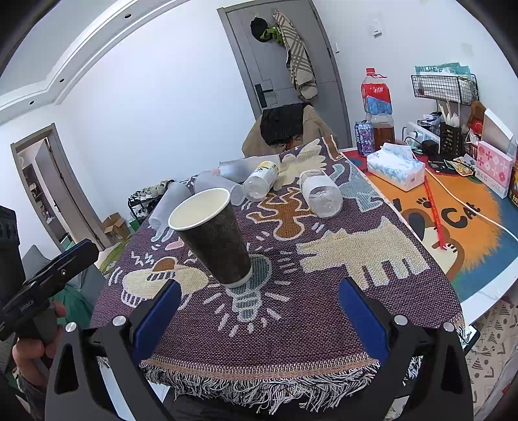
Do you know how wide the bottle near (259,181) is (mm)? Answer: about 60 mm
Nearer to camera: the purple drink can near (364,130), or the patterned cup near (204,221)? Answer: the patterned cup
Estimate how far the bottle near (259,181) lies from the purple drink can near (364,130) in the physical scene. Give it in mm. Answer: about 372 mm
